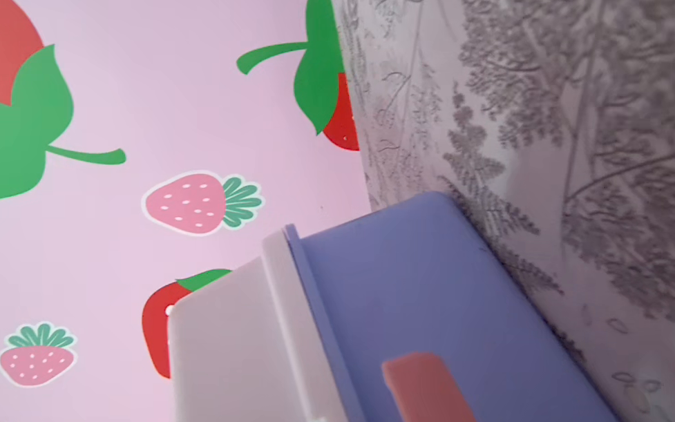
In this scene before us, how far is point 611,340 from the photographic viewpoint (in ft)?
0.40

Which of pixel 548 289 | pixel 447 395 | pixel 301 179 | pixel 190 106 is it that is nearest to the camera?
pixel 447 395

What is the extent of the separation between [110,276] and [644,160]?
1.400ft

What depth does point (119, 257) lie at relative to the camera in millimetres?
408

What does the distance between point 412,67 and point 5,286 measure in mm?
388

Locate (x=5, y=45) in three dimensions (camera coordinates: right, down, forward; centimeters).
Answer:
(-20.2, -9.4, 27.8)

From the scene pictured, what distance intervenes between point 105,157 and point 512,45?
314mm

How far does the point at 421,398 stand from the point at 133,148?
32.1 centimetres

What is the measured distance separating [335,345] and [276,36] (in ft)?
0.79

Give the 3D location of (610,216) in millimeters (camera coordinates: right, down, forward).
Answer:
(61, 1, 106)

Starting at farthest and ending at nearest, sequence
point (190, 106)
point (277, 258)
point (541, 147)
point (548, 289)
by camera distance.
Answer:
point (190, 106) > point (277, 258) > point (548, 289) > point (541, 147)

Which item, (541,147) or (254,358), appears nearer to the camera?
(541,147)

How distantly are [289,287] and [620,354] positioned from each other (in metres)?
0.10

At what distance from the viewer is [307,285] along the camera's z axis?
0.16m

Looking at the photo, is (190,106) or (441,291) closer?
(441,291)

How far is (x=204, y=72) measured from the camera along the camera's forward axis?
1.074 ft

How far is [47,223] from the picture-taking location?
1.194 feet

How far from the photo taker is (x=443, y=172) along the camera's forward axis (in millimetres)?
199

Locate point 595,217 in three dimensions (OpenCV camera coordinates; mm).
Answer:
(60, 2, 111)

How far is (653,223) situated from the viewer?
0.09 meters

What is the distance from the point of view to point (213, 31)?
0.31 meters

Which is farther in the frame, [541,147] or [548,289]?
[548,289]

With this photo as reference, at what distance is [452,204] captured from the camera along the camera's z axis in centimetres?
19.2
